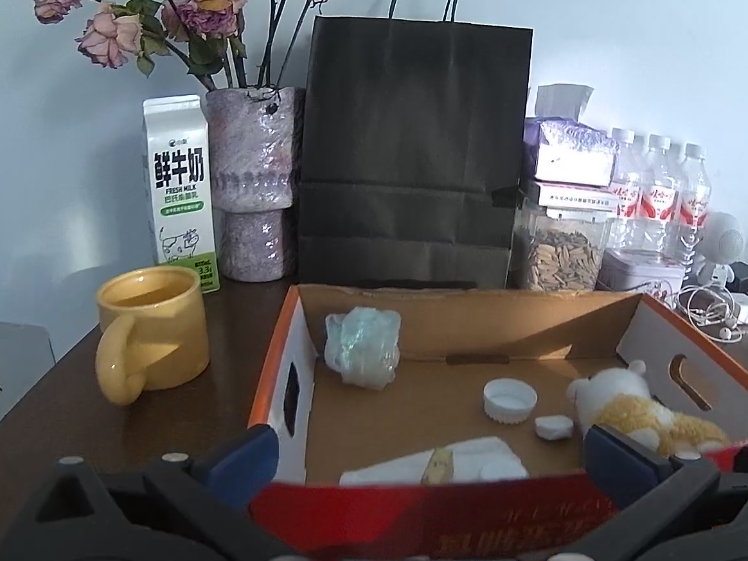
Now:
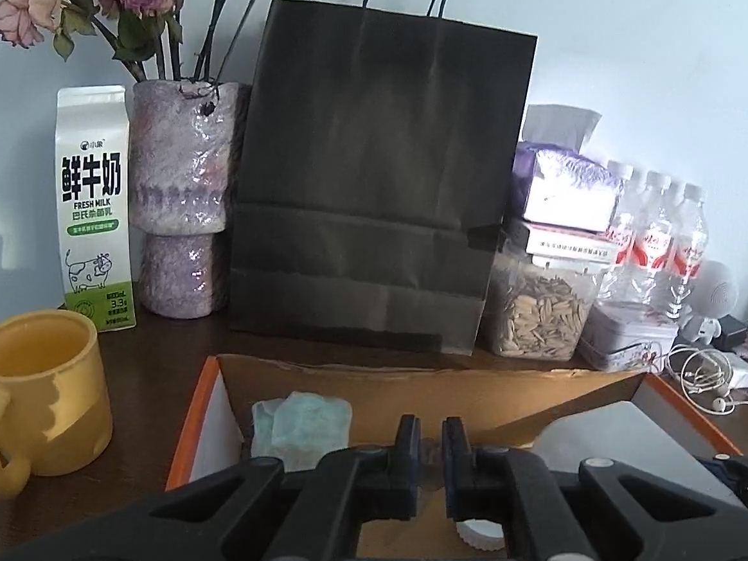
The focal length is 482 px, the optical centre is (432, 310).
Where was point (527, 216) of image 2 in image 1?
[538, 176]
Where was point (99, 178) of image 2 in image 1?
[186, 169]
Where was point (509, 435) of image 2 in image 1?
[531, 347]
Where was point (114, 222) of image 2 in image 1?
[200, 203]
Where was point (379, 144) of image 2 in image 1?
[413, 128]
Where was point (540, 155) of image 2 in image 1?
[544, 125]
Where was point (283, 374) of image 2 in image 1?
[347, 297]
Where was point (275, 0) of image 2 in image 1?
[317, 19]
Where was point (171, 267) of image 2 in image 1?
[248, 239]
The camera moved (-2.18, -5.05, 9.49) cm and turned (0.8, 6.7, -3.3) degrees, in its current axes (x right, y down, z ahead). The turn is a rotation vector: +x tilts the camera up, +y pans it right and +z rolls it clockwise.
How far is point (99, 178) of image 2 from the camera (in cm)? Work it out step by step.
Same point in image 1: (186, 169)
Lens distortion: too large to triangulate
Estimated depth ≈ 33.9 cm
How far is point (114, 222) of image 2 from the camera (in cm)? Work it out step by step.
Same point in image 1: (200, 203)
Lens distortion: too large to triangulate
Estimated depth ≈ 36.5 cm
